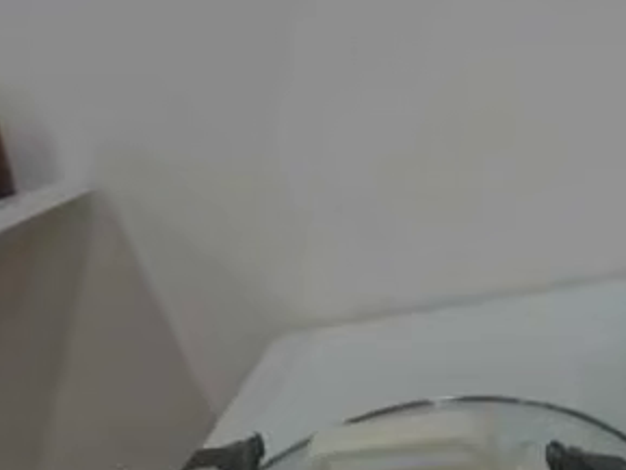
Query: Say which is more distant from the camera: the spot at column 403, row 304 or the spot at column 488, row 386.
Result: the spot at column 403, row 304
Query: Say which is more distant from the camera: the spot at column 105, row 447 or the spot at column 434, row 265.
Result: the spot at column 105, row 447
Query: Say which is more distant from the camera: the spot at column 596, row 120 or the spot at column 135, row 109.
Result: the spot at column 135, row 109
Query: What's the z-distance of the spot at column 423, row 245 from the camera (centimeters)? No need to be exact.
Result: 70 cm
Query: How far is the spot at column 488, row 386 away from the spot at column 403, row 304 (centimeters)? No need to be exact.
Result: 20 cm
